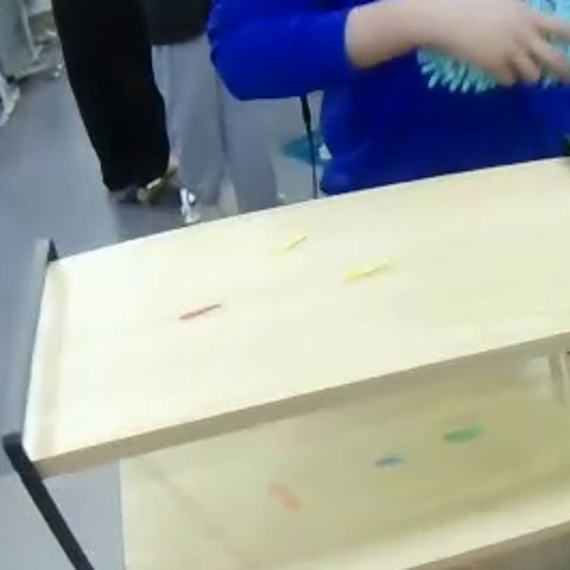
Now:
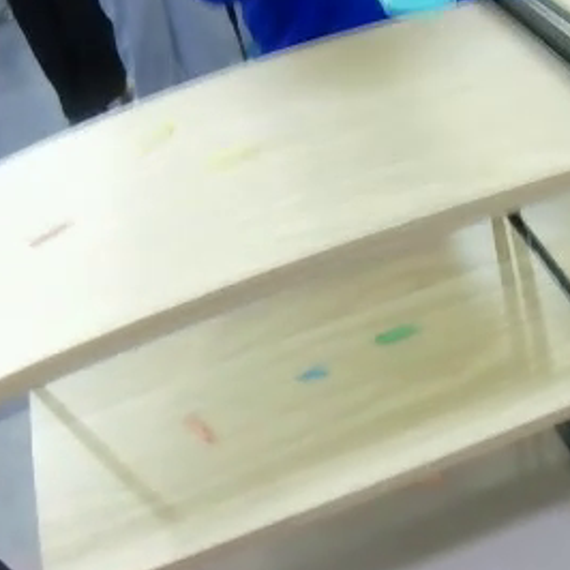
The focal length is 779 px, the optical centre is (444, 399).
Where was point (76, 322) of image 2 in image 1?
[230, 391]
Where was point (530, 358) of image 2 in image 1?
out of view
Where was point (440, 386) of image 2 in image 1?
[499, 484]
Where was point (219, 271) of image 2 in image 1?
[359, 365]
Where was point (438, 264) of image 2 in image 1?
[503, 377]
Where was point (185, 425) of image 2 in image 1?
[269, 494]
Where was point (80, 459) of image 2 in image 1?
[167, 512]
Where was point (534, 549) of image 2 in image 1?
out of view
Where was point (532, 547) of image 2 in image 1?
out of view
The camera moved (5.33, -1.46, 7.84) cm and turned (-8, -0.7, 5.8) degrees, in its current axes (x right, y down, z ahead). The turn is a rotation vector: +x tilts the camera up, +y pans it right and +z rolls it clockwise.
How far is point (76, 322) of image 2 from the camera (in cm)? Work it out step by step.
Same point in image 1: (230, 391)
Lens distortion: too large to triangulate
Estimated depth: about 31.9 cm
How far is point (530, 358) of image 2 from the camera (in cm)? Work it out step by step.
Same point in image 1: out of view, so can't triangulate
Estimated depth: about 51.2 cm
